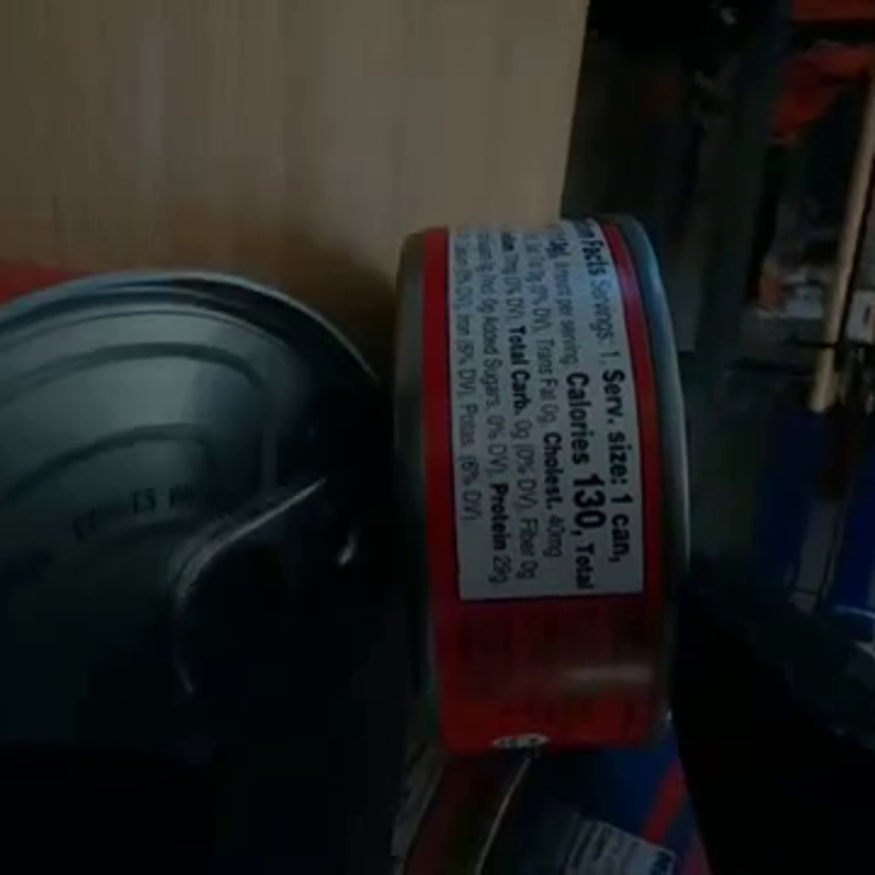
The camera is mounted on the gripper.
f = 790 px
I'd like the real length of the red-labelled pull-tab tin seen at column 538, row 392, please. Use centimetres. 6.6 centimetres
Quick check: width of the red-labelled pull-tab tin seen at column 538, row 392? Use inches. 1.3 inches
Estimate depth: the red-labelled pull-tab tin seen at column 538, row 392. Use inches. 3.6 inches
